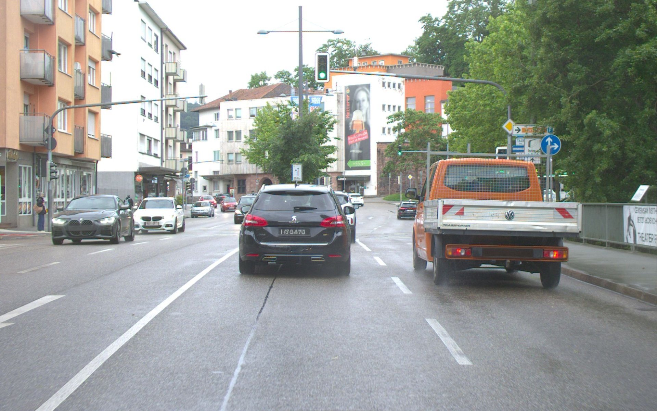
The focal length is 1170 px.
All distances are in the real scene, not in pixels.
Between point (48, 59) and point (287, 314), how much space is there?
142 feet

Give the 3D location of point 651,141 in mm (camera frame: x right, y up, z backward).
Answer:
(10441, 1899, -37722)

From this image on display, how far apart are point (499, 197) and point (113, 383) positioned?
10.4 meters

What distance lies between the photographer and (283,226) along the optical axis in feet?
56.0

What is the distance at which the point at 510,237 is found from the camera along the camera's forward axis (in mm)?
17976

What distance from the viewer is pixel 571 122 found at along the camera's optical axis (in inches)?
1324

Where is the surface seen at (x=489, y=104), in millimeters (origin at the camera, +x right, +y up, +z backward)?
(9205, 5423, -66133)

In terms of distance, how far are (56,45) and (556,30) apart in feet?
90.4

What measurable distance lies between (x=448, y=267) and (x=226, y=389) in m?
8.86

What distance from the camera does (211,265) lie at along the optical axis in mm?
19294

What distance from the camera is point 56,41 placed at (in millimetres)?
56145

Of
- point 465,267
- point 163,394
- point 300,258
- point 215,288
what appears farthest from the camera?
point 300,258

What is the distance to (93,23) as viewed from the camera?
208 ft

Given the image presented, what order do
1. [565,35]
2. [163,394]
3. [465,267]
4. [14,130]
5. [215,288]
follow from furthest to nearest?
1. [14,130]
2. [565,35]
3. [465,267]
4. [215,288]
5. [163,394]

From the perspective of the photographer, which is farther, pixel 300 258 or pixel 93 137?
pixel 93 137

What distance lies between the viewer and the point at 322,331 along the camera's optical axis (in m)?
11.2

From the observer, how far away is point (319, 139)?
2290 inches

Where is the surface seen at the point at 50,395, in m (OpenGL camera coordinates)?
(-1.92, -1.34, -8.16)

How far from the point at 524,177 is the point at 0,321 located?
8.97 m

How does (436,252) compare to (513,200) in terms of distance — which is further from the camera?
(436,252)

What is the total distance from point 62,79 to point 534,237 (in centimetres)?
4193

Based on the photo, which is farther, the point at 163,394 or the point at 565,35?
the point at 565,35

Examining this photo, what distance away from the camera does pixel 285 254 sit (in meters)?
17.5
